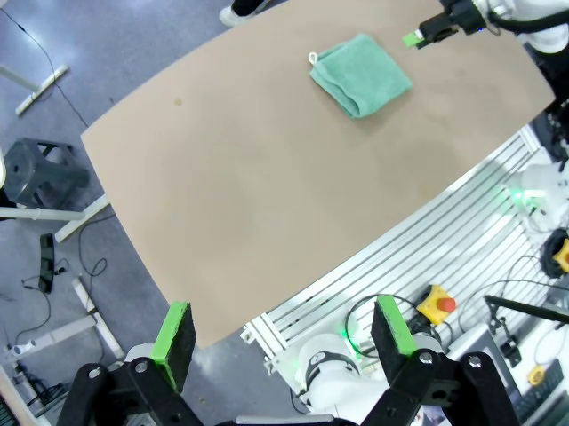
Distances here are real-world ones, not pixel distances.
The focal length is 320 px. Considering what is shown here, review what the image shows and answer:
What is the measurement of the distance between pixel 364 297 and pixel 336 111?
1.516 ft

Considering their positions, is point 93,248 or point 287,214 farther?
point 93,248

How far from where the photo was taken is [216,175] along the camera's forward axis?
670mm

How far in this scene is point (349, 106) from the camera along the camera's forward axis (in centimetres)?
67.0

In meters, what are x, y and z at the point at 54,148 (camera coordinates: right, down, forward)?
(-1.378, -0.429, 1.574)

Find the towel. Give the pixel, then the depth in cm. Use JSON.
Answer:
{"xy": [360, 73], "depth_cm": 67.2}

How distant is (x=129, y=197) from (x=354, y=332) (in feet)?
2.092

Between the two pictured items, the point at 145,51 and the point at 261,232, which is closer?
the point at 261,232

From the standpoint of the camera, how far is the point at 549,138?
5.016 feet

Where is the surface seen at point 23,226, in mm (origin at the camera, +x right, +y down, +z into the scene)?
(-1660, 46, 1590)

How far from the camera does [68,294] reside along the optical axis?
5.132ft

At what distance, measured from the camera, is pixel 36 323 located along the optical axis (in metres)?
1.564

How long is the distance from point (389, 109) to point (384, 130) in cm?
5.3

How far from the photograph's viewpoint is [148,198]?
0.671 metres

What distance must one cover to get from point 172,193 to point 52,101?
1.718 m

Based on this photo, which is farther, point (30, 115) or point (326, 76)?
point (30, 115)

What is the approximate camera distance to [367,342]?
2.544ft

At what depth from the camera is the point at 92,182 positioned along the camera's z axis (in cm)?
158.5
